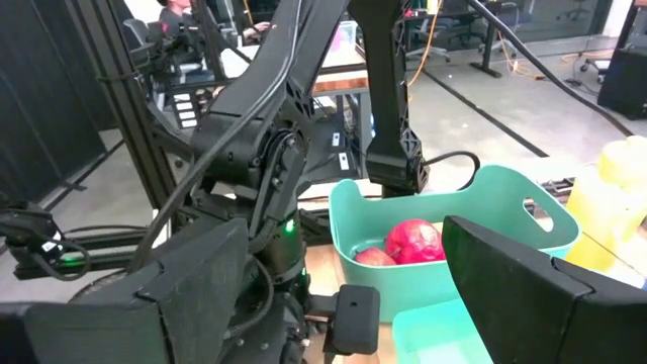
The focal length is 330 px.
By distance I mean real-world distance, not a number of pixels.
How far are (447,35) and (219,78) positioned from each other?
3831mm

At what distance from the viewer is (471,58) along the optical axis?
14.377 feet

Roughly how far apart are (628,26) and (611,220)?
4.057m

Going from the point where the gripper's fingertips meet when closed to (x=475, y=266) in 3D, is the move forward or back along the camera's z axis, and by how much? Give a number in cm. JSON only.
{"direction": "back", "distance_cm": 2.1}

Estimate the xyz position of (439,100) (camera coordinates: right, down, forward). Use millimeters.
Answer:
(1206, -811, 3331)

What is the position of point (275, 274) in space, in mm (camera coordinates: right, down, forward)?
(-36, 74, 258)

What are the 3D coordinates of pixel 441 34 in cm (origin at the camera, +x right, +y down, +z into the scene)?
(159.8, -192.6, 432.2)

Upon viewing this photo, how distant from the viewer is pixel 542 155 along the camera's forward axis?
7.357 ft

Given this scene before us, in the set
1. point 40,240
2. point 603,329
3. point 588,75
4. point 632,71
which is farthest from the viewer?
point 588,75

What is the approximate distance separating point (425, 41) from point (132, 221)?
3.807 m

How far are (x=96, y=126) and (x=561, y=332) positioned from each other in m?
3.688

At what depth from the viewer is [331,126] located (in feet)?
8.302

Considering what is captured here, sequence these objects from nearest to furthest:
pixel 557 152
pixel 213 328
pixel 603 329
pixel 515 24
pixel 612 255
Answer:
1. pixel 603 329
2. pixel 213 328
3. pixel 612 255
4. pixel 557 152
5. pixel 515 24

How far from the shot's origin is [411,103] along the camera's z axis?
3.319 meters

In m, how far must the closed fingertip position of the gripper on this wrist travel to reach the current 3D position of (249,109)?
0.131

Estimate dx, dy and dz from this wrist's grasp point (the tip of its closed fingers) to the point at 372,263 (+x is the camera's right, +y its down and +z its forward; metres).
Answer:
(0.055, 0.086, 0.304)

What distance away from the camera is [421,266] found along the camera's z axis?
0.331 metres

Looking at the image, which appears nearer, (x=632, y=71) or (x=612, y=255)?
(x=612, y=255)

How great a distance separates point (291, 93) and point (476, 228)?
0.174m

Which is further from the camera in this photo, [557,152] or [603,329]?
[557,152]

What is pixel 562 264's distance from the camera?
71 mm

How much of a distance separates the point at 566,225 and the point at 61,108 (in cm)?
332.7

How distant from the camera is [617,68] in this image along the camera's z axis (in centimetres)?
265.7

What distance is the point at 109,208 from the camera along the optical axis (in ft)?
7.301

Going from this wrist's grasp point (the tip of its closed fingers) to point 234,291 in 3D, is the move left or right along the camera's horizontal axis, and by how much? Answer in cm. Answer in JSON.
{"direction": "left", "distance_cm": 3.5}

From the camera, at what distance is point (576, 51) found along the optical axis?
161.31 inches

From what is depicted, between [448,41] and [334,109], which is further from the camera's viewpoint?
[448,41]
